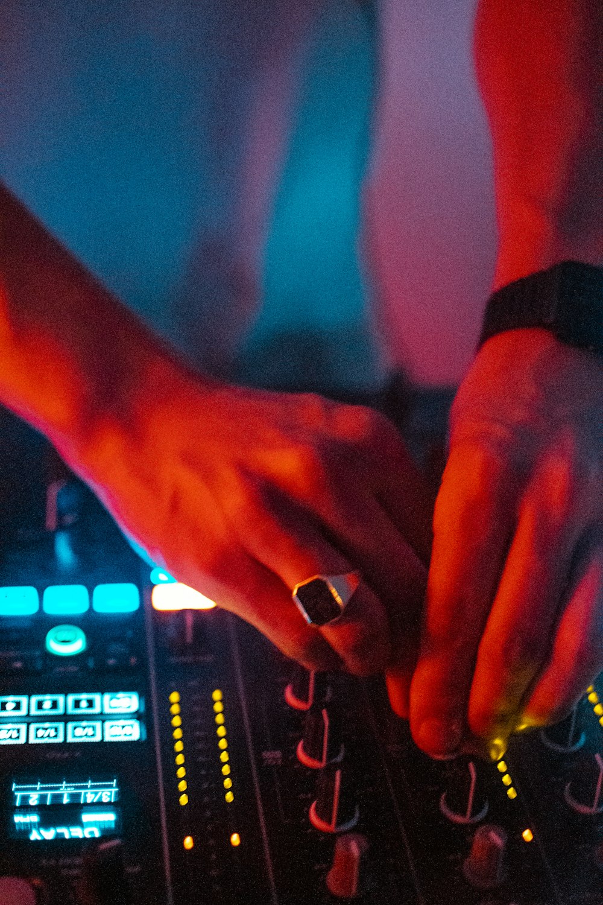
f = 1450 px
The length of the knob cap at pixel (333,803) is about 2 cm.
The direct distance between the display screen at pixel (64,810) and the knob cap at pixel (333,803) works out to 7 cm.
